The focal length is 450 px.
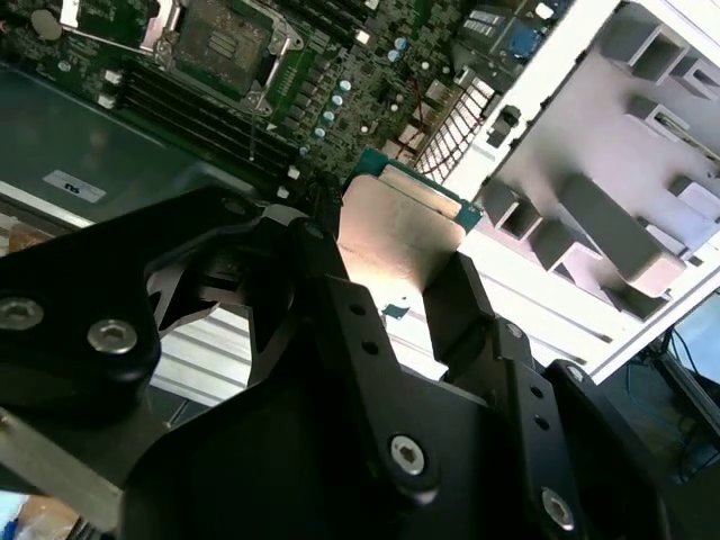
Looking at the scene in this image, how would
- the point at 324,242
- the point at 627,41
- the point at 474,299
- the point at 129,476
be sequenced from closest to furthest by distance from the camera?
the point at 129,476 < the point at 324,242 < the point at 474,299 < the point at 627,41

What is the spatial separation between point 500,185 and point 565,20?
220mm

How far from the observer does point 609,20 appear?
0.329 metres

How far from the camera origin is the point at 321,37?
0.321m

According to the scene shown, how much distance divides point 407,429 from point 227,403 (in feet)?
0.088

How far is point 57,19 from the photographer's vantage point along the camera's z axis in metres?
0.314

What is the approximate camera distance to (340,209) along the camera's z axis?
0.429 feet

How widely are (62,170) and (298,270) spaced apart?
25.2 centimetres

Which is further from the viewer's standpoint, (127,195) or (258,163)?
(258,163)

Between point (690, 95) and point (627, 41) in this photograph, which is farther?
point (690, 95)

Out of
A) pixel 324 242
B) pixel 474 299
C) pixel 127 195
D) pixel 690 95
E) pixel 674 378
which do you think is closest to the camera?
pixel 324 242

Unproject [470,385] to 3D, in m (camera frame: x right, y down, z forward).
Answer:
(0.028, 0.029, 0.109)

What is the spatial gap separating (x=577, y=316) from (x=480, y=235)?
0.157 metres

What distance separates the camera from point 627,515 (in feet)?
0.268

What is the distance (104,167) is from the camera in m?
0.298

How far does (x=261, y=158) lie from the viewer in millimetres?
368

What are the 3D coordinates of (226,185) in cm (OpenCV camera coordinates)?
(-11.1, -6.8, 37.3)

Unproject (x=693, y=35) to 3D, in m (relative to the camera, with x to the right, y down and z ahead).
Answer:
(0.250, -0.173, 0.329)

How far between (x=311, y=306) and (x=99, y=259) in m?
0.038

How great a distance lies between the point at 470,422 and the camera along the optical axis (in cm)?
8.4

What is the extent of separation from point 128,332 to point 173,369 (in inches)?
20.41

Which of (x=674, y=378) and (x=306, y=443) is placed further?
(x=674, y=378)

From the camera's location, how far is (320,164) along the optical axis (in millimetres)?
373
